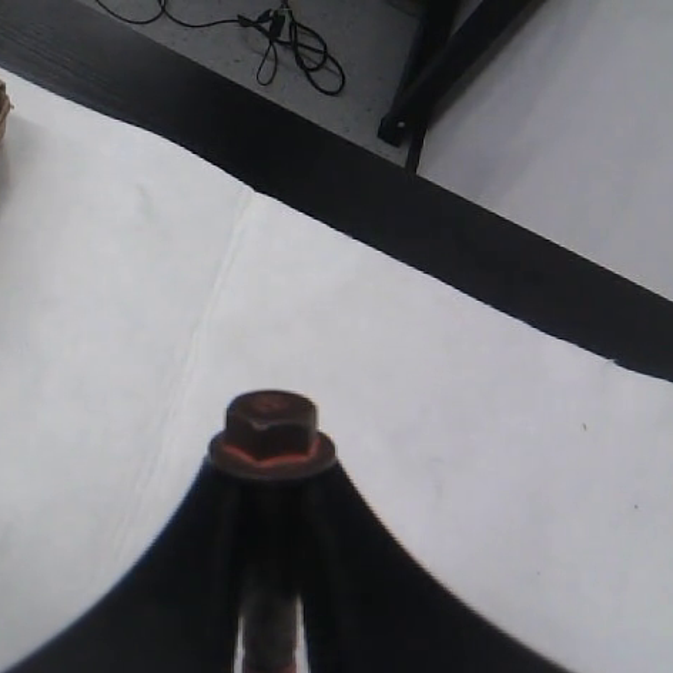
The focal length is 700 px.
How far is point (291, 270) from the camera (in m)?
0.416
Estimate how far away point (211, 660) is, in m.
0.064
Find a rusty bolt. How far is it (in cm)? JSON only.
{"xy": [271, 424], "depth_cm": 10.9}
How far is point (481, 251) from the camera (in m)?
0.476
